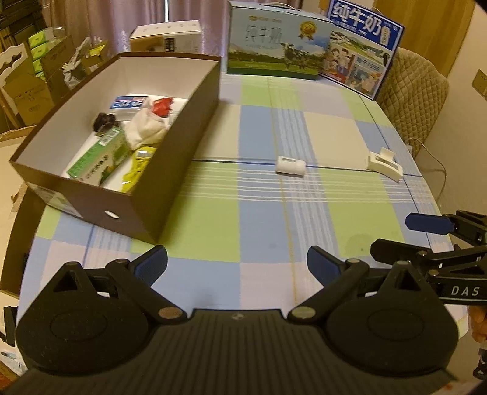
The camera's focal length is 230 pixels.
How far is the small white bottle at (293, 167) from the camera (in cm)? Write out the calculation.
True span ≈ 5.3 cm
Opposite edges: (275, 164), (306, 170)
Span in pixels = √((306 - 275)² + (170 - 164)²) = 32 px
Distance from the camera = focal length × true span / span in pixels = 230 × 5.3 / 32 = 38.1 cm
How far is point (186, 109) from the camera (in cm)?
28.5
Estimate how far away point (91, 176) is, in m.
0.30
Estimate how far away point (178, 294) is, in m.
0.26
